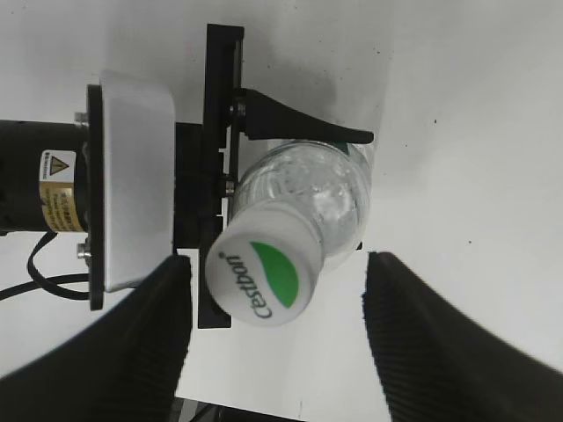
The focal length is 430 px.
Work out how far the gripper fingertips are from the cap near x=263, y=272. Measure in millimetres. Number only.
7
